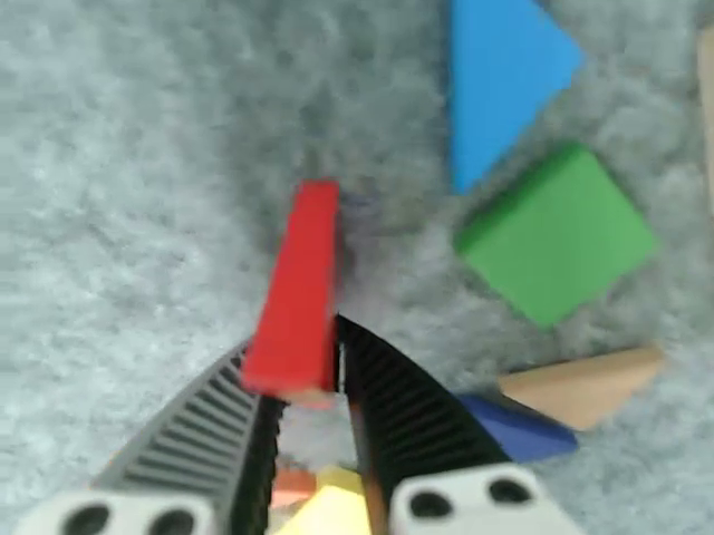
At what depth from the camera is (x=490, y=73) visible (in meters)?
0.097

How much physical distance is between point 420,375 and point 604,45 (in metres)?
0.080

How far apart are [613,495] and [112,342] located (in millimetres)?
186

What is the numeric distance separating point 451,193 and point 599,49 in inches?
1.69

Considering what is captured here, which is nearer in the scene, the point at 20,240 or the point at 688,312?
the point at 20,240

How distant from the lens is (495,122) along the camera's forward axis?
0.102 meters

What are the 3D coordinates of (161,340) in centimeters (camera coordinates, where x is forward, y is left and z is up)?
(13.8, 5.3, -1.9)

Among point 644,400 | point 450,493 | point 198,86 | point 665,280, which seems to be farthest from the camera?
point 644,400

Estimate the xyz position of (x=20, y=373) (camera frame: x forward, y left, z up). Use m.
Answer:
(0.141, 0.093, -0.029)

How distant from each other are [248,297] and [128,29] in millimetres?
66

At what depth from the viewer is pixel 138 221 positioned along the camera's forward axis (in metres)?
0.121

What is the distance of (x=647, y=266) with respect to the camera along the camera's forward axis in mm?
139

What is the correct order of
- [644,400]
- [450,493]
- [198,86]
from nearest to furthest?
[450,493], [198,86], [644,400]

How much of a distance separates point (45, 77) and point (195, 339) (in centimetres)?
7.1

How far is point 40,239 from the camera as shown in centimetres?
12.1

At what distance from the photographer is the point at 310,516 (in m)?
0.181

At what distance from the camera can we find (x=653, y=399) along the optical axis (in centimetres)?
16.7

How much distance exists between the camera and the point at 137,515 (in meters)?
0.068

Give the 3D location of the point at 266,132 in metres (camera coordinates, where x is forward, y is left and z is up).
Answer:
(0.112, 0.020, 0.030)

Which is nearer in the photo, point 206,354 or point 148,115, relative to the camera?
point 148,115

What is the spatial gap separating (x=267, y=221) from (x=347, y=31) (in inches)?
1.82

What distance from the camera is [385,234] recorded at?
127 millimetres

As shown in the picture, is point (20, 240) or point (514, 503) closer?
point (514, 503)
